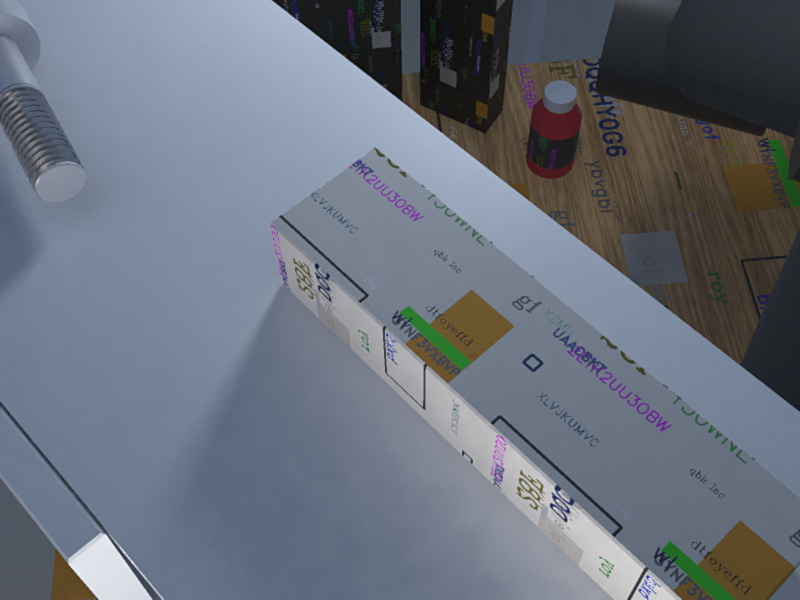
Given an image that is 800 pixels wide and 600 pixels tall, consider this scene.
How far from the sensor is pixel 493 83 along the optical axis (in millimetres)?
1050

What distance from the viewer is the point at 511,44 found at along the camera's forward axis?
2.264 metres

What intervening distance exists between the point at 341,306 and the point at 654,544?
124mm

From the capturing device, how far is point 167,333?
374 mm

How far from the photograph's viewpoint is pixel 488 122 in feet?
3.584

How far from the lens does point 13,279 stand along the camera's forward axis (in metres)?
0.387

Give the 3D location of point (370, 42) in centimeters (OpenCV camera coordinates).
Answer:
(-2.8, -24.1, 99.1)

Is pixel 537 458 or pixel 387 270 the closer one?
pixel 537 458

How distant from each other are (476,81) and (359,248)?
2.406ft

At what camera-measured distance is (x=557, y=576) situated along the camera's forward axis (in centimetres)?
32.5

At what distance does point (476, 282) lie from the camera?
33.9cm

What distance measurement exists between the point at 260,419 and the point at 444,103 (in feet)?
2.588

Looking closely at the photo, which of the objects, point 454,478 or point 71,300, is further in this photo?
point 71,300

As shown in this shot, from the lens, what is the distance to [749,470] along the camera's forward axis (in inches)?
11.92

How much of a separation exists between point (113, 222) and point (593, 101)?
2.653 feet

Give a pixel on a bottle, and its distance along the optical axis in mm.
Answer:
[554, 131], 1010 mm

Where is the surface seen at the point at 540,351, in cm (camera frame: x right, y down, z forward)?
(4.3, 1.6, 32.5)

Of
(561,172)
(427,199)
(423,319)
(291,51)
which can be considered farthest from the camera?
(561,172)
